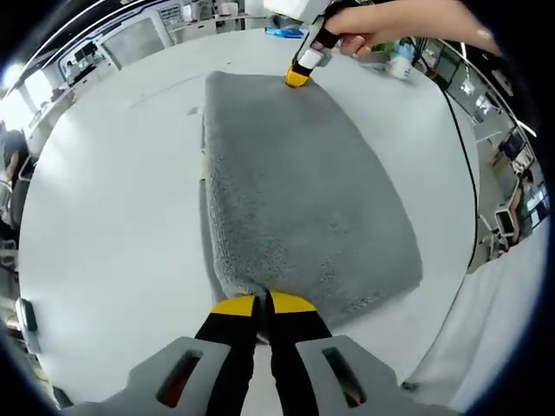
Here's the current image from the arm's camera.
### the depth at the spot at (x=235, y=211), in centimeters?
Roughly 13.4 centimeters from the viewpoint.

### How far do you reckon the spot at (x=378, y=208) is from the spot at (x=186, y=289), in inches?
It's about 7.0 inches.

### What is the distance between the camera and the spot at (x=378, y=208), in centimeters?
14.7 centimeters.

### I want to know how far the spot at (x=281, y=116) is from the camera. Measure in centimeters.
Approximately 18.7 centimeters.

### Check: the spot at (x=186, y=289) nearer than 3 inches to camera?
No.

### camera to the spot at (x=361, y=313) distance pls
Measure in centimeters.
I'd estimate 11.1 centimeters.

